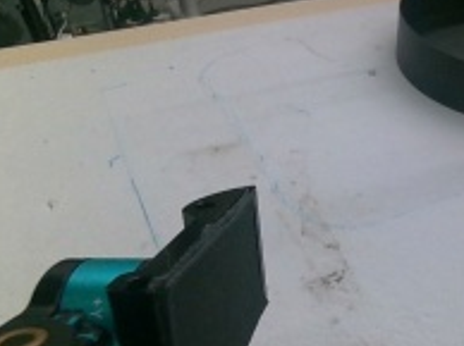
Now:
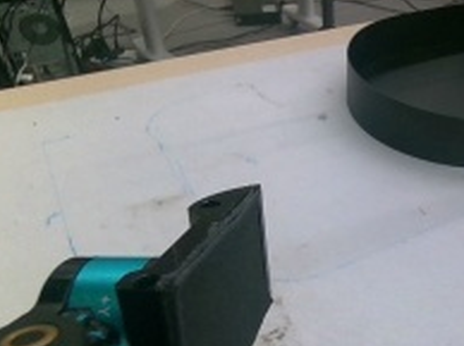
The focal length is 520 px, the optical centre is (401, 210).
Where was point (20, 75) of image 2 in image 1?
[60, 34]
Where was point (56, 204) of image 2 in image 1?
[117, 147]
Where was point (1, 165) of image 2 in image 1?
[63, 110]
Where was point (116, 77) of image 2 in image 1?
[166, 29]
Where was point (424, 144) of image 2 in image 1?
out of view
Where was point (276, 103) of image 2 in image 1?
[325, 58]
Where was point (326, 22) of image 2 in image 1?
out of view
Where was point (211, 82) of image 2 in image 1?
[261, 36]
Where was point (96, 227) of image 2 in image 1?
[157, 171]
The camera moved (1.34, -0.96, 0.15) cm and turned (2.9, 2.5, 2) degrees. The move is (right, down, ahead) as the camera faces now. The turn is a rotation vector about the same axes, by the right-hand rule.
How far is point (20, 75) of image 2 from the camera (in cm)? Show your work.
Match in image 1: (60, 34)
Lens distortion: too large to triangulate
Estimated depth ≈ 126.3 cm
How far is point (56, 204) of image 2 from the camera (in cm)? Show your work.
Match in image 1: (117, 147)
Lens distortion: small
Corrected for the turn = (117, 147) rotated by (-2.9, -2.5, -2) degrees = (87, 183)
Disparity in x = 87 - 56 = 31 px
Pixels from centre = 87 - 401 = -314 px
Depth = (focal length · move right - pixels from centre · move ahead) / disparity = (520 · 1.34 - (-314) · 0.15) / 31 = (696.8 - (-47.1)) / 31 = 743.9 / 31 = 24.0 cm
